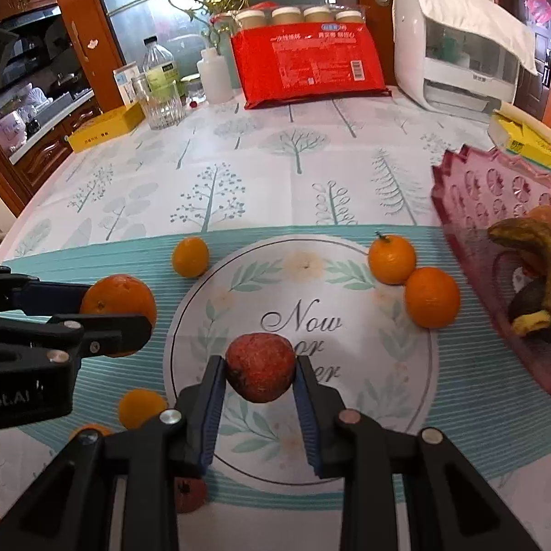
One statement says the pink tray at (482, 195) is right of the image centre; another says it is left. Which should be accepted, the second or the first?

The first.

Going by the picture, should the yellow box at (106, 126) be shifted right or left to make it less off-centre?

Right.

